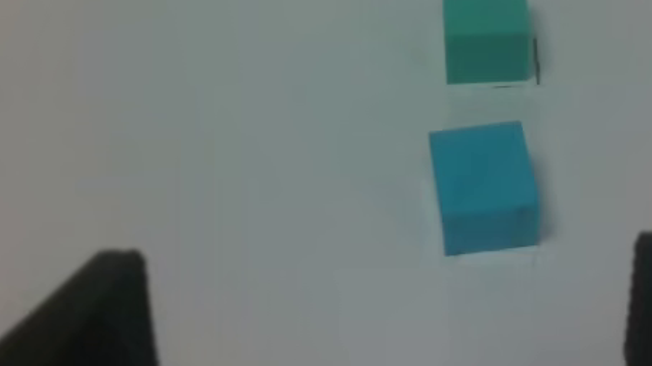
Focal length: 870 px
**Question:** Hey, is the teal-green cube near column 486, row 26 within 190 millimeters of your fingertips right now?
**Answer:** nope

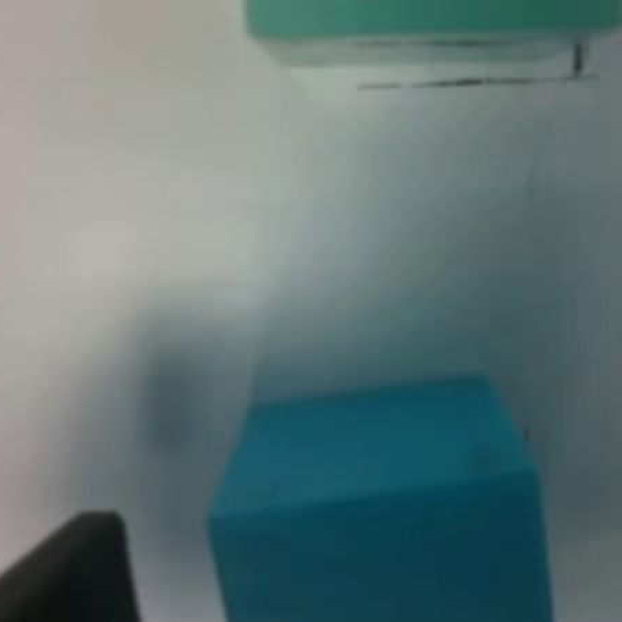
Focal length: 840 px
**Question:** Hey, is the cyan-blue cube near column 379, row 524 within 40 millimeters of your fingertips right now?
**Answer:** yep

